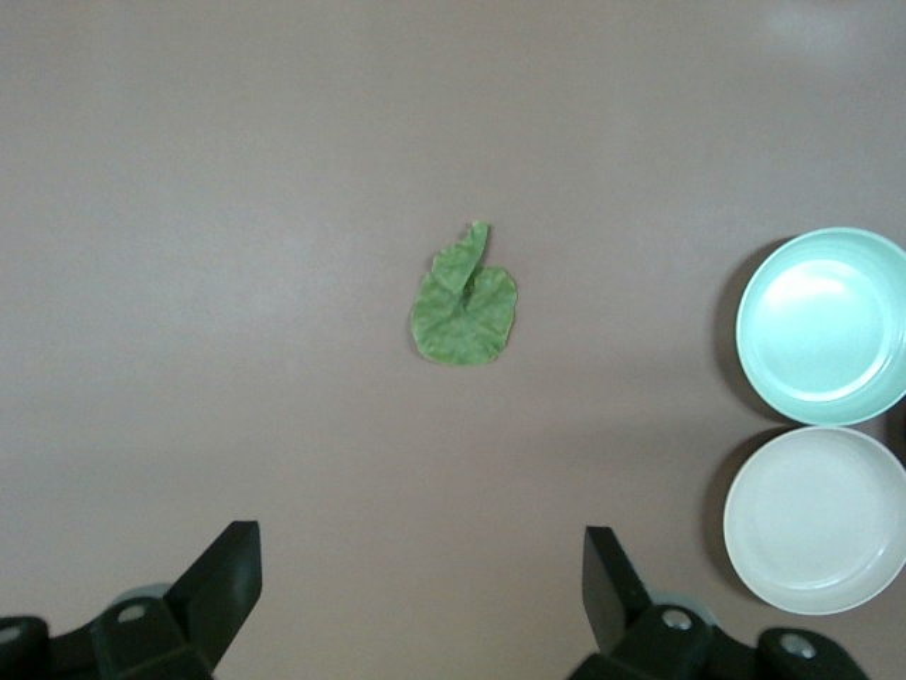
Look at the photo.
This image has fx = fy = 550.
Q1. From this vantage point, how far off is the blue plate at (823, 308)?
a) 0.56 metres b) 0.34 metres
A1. a

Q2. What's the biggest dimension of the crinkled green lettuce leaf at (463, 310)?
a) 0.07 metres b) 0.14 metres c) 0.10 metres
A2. b

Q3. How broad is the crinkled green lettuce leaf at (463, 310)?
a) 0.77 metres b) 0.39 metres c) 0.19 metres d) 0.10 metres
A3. d

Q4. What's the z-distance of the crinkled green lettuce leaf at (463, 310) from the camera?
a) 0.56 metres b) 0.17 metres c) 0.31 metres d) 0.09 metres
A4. a

